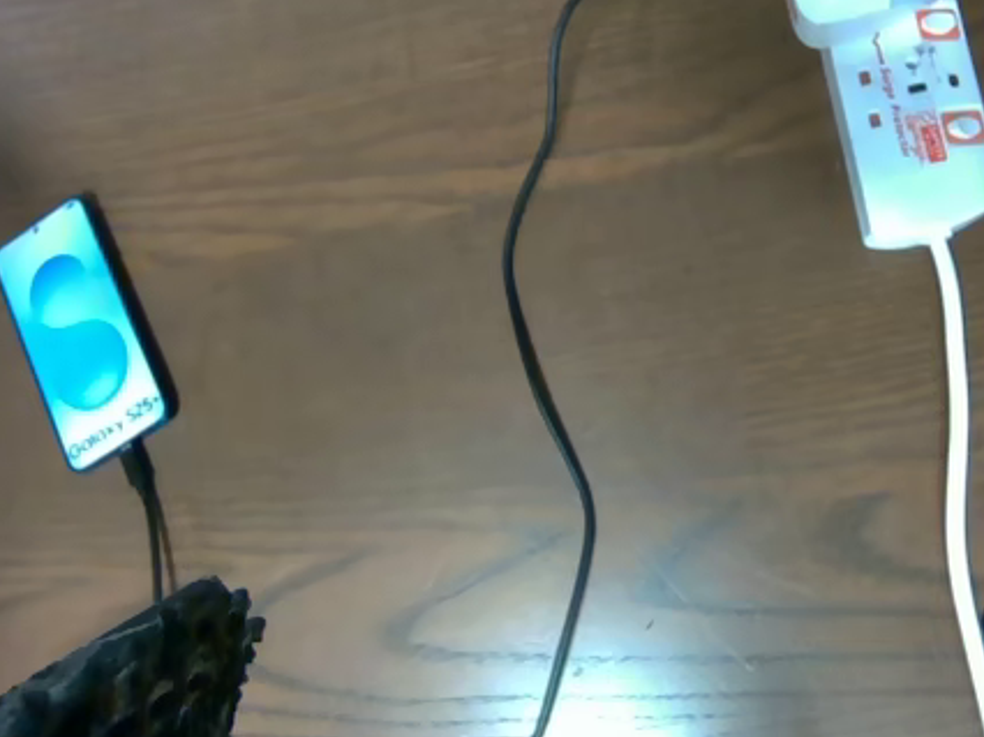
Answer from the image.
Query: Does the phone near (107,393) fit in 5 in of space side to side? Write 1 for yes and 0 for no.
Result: 1
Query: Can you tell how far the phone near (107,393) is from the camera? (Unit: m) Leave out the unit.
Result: 0.434
